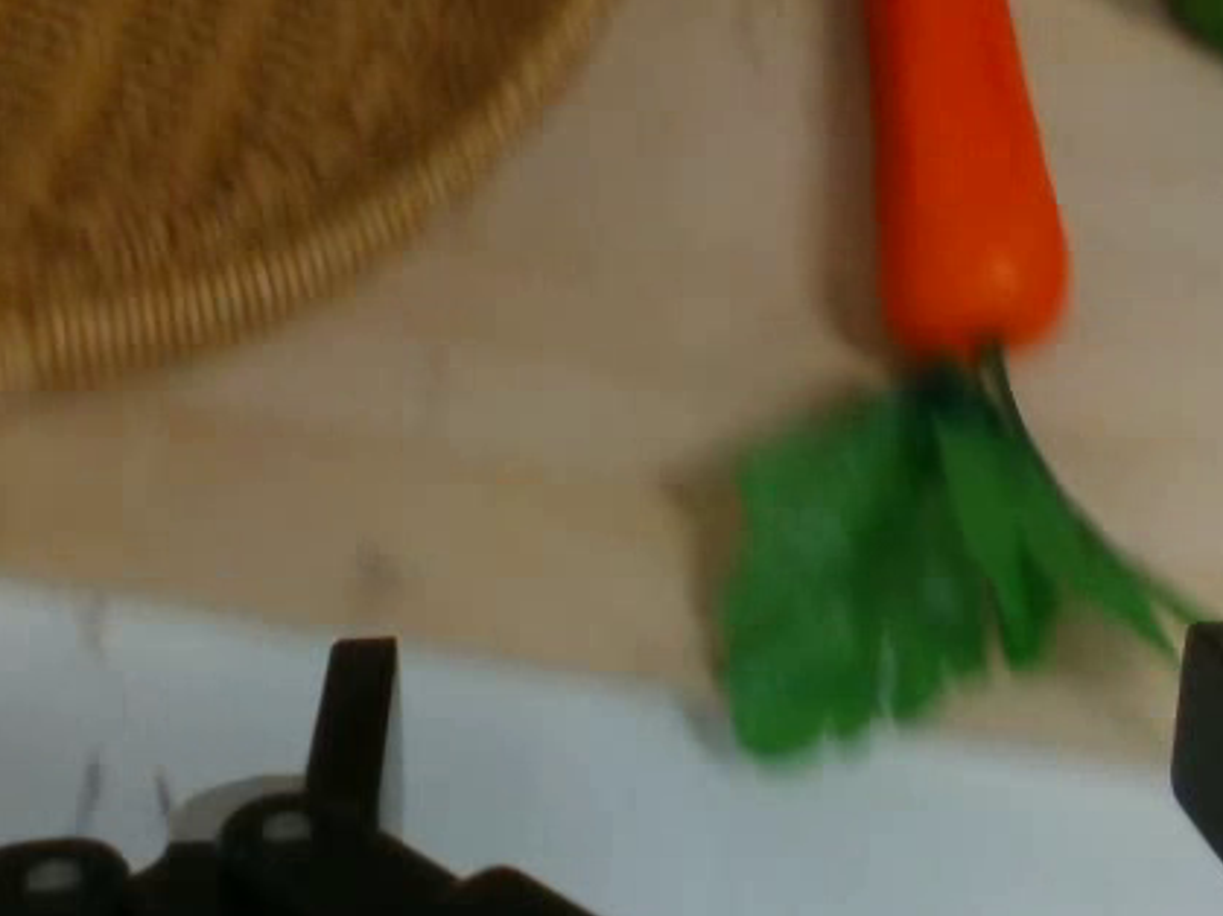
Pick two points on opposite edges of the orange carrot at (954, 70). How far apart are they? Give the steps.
Physical size ≈ 3.3 cm
Opposite edges: (871, 75), (1023, 67)
Size in pixels = √((1023 - 871)² + (75 - 67)²) = 152 px
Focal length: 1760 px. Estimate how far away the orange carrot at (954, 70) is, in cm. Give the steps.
Depth = focal length · physical size / size in pixels = 1760 · 3.3 / 152 = 38.2 cm
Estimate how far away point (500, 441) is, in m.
0.394
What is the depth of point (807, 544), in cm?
37.8
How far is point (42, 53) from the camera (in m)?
0.402
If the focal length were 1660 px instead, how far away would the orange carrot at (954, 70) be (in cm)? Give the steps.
Depth = focal length · physical size / size in pixels = 1660 · 3.3 / 152 = 36.0 cm
